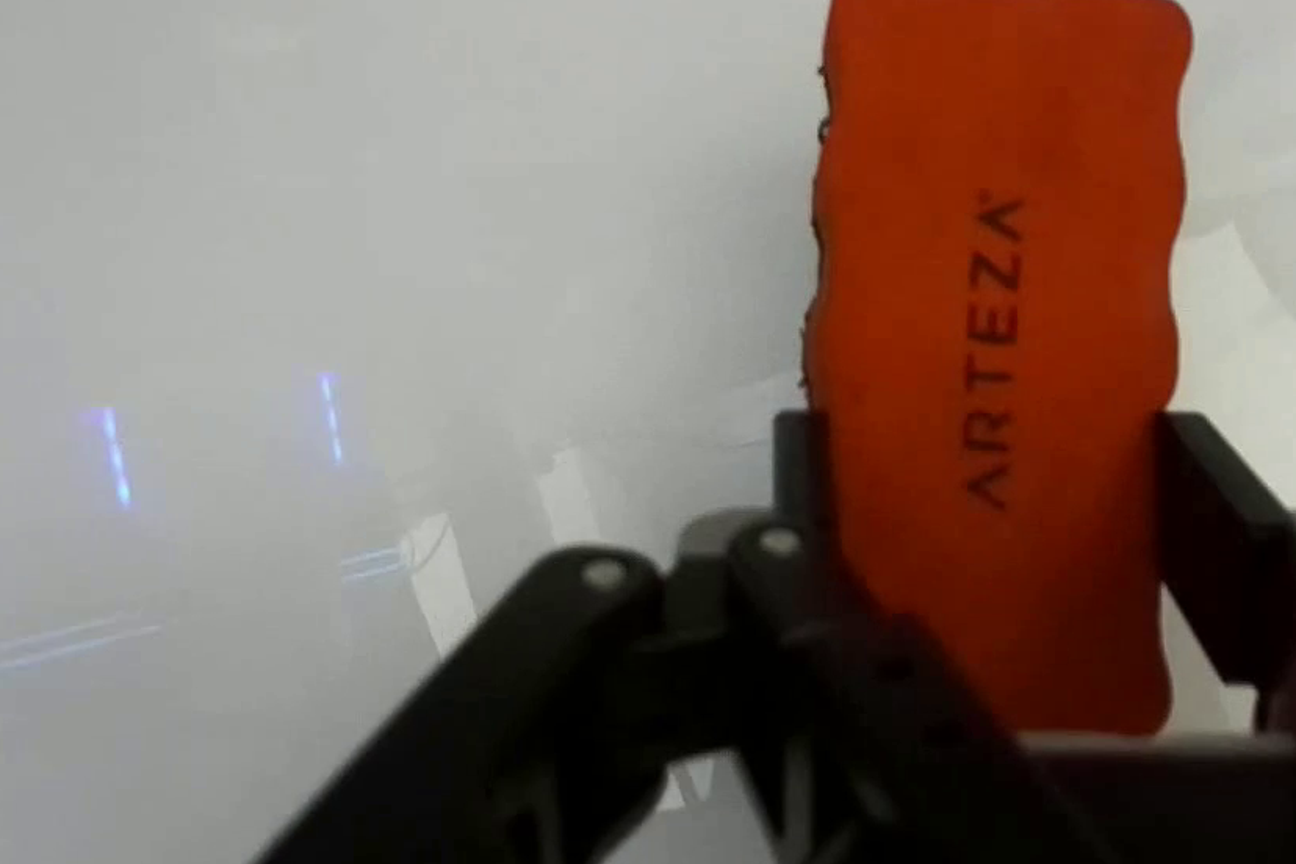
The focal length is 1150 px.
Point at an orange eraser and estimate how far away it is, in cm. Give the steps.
Position in the image: (999, 176)
Opposite edges: (805, 348), (1175, 360)
Span in the image = sqrt((1175 - 805)^2 + (360 - 348)^2) = 370 px
Physical span ≈ 5.3 cm
Depth = focal length * physical span / span in the image = 1150 * 5.3 / 370 = 16.5 cm
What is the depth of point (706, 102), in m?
0.256
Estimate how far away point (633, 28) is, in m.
0.259
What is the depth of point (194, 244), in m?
0.250
